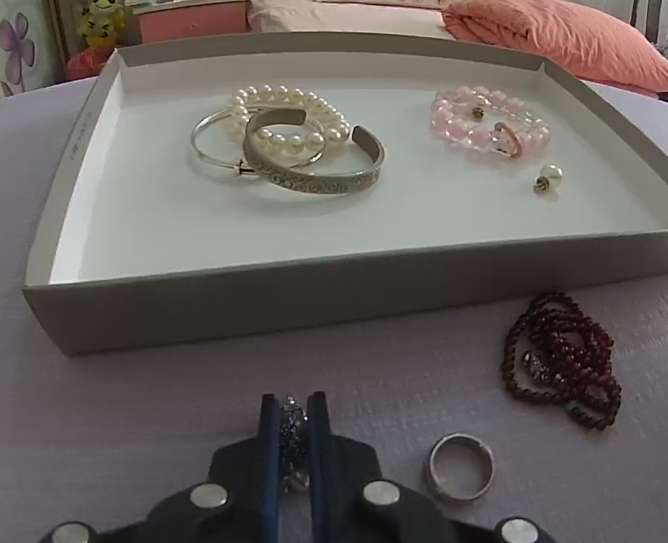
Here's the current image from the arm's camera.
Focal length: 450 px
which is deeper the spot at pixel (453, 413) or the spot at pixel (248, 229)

the spot at pixel (248, 229)

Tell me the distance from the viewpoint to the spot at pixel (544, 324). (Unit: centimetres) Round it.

15 cm

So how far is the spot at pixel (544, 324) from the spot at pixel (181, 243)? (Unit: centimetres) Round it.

14 cm

